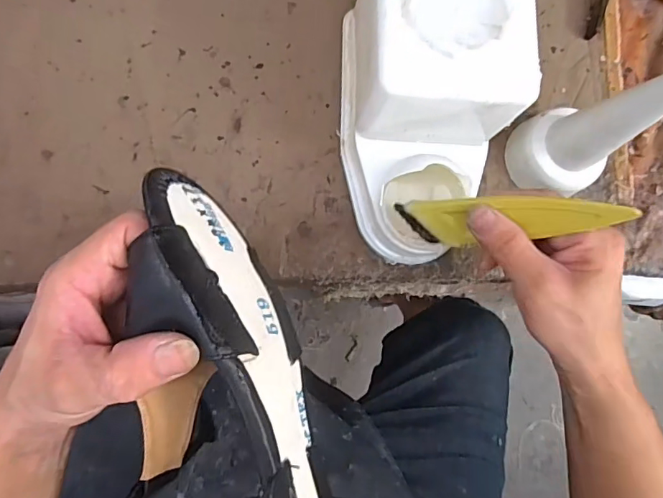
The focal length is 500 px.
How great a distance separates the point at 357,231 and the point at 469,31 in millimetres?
161

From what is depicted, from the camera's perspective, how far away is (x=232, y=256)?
0.834ft

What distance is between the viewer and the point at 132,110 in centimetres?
37.6

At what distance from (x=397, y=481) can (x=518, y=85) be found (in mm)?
405

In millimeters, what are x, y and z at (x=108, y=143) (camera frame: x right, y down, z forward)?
(-167, -79, 371)

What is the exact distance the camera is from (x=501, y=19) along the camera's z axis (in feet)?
0.954

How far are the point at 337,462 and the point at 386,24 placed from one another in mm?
424

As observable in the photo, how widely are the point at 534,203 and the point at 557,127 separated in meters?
0.111

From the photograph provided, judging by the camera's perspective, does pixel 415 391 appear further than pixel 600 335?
Yes

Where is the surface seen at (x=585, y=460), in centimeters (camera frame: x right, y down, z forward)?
(16.7, 13.8, 32.7)

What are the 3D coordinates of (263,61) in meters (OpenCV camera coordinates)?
(-0.054, -0.151, 0.393)

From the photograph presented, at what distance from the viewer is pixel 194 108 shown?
1.259 feet

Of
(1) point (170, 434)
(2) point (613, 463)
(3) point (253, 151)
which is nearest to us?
(1) point (170, 434)

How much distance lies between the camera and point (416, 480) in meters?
0.529

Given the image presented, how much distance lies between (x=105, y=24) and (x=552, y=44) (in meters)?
0.370

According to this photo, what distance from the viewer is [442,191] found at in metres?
0.373

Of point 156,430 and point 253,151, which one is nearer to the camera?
point 156,430

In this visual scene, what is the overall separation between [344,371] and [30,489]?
2.705 feet

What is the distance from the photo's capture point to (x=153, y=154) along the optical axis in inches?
14.76

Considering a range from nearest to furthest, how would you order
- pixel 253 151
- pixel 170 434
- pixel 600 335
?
pixel 170 434
pixel 600 335
pixel 253 151

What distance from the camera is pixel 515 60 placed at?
0.286m

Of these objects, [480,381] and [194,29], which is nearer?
[194,29]

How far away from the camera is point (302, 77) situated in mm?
397
